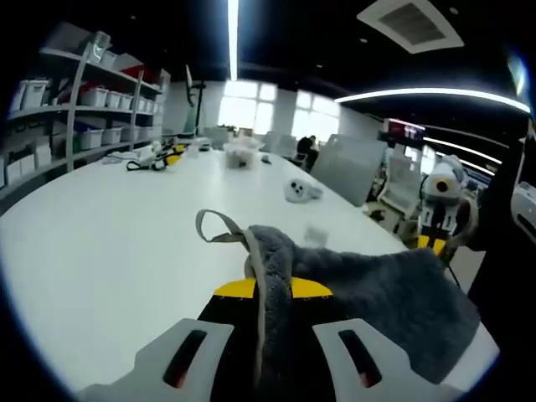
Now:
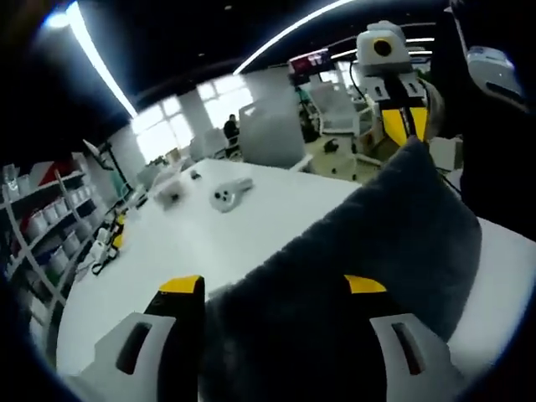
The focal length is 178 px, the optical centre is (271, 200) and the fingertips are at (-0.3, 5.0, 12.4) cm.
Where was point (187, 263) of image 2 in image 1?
[229, 215]
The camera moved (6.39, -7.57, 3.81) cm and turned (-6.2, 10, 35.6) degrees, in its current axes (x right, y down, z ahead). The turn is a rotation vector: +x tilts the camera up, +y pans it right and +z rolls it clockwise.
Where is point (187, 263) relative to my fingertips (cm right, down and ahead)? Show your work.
In image 1: (229, 215)
Lens distortion: too large to triangulate
Estimated depth ≈ 29.4 cm
Right of the camera ≈ -15.9 cm
Down from the camera ≈ 11.9 cm
Offset = (right, down, depth) - fingertips = (-15.9, 11.9, 29.4) - (-0.3, 5.0, 12.4) = (-15.6, 6.9, 17.0) cm
Would the fingertips close on that exact spot? no
